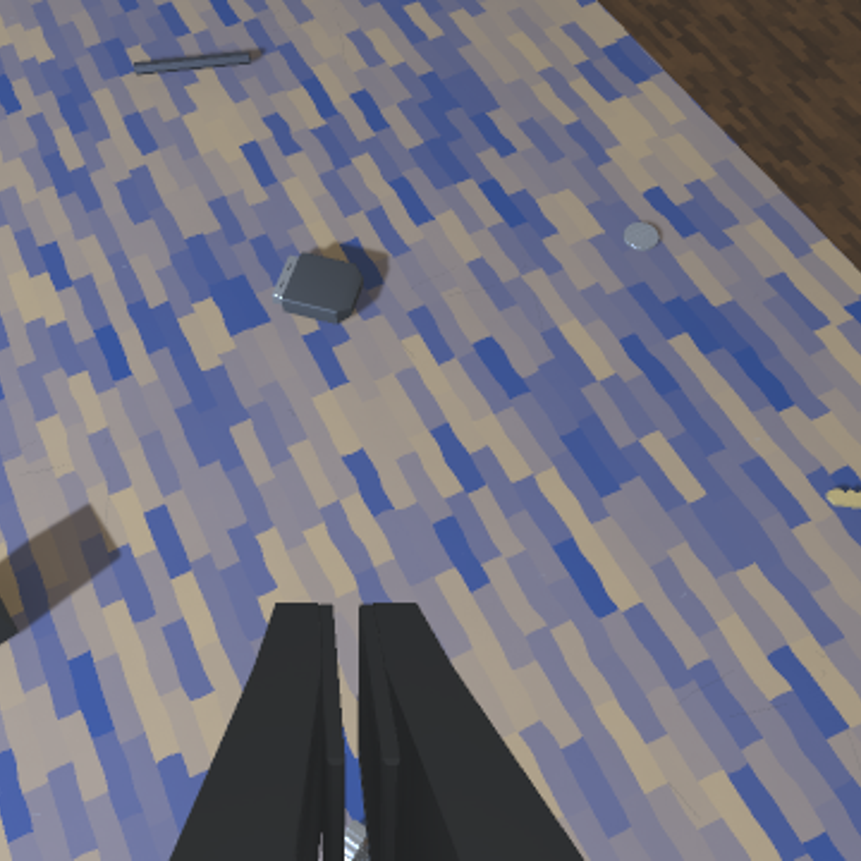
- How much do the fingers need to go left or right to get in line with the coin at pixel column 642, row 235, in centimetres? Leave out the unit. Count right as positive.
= +17.8
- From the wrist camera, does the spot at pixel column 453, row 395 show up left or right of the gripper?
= right
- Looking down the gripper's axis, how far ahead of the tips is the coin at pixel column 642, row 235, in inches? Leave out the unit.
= 15.6
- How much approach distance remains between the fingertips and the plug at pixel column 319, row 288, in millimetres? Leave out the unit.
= 375
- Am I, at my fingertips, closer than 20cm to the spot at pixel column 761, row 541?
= No.
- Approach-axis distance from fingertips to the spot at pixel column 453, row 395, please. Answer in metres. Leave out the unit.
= 0.339
